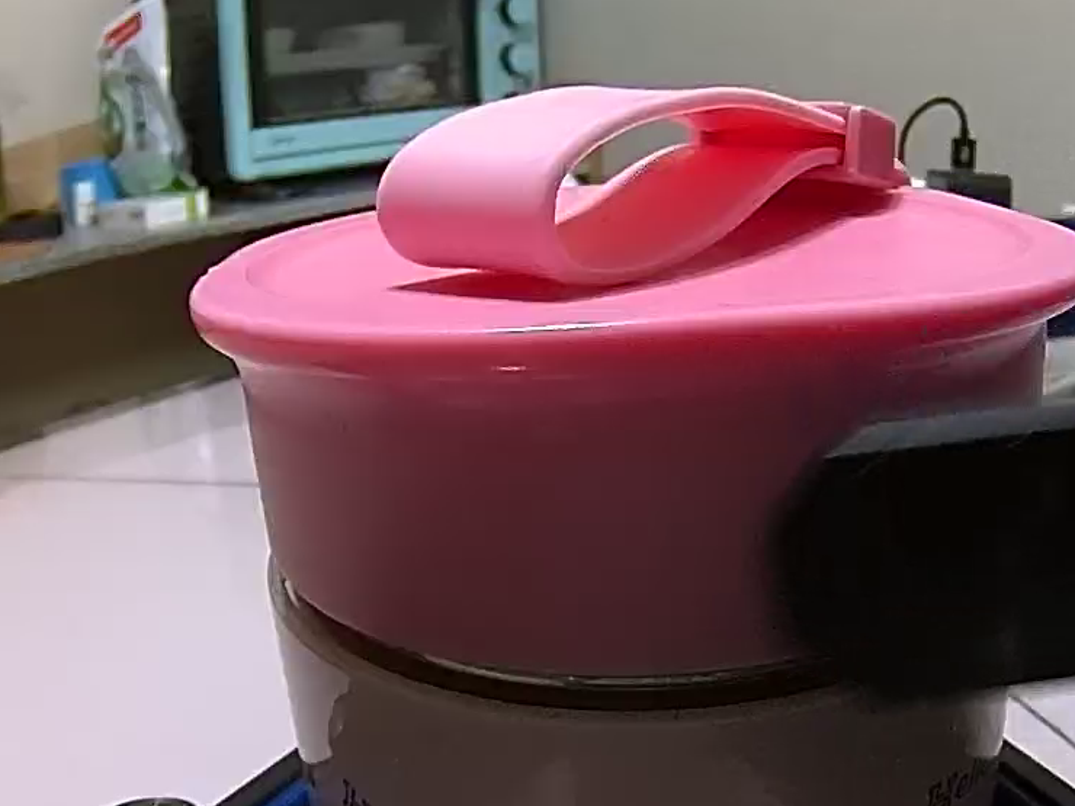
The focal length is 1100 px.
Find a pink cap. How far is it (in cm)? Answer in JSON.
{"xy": [539, 411], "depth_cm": 7.3}
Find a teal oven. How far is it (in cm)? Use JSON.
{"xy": [321, 38], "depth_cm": 112.6}
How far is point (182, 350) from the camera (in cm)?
125.5
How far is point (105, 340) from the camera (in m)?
1.170
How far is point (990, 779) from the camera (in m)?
0.100
